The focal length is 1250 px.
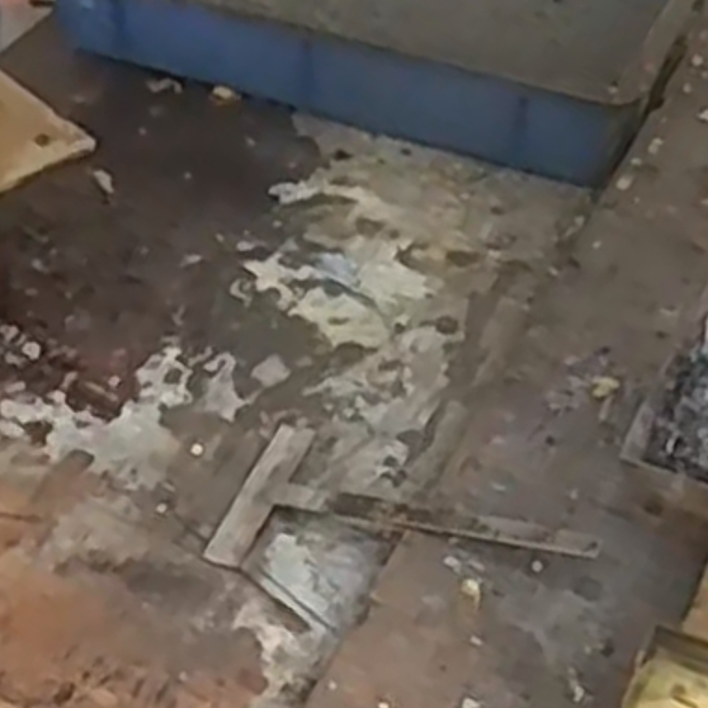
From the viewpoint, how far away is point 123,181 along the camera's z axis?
815 mm

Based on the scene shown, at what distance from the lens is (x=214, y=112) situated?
86.5 centimetres

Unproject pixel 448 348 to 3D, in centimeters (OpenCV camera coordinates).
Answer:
(5.3, -0.3, 70.2)

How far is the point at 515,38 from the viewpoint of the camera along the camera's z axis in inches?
36.88

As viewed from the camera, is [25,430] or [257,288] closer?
[25,430]

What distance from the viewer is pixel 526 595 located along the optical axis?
1.821ft

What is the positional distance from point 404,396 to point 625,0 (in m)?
0.444

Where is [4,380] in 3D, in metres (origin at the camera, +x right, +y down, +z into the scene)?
(-0.194, 0.014, 0.685)

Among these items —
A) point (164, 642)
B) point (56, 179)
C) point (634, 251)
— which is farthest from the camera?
point (56, 179)

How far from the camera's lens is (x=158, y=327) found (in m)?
0.715

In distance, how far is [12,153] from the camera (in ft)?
2.115

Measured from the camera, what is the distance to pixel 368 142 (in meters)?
0.846

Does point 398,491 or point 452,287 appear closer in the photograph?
point 398,491

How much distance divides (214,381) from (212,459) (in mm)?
58

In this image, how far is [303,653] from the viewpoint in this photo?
55.9 centimetres

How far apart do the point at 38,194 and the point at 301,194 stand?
0.169m

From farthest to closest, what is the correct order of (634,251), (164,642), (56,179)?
1. (56,179)
2. (634,251)
3. (164,642)

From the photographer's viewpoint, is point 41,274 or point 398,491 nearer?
point 398,491

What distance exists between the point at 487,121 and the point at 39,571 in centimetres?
40.5

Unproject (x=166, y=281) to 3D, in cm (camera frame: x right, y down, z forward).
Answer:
(-11.2, -4.3, 74.4)

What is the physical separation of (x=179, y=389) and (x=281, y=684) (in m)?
0.195

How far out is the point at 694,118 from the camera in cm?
81.8

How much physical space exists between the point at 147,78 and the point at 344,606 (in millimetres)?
476
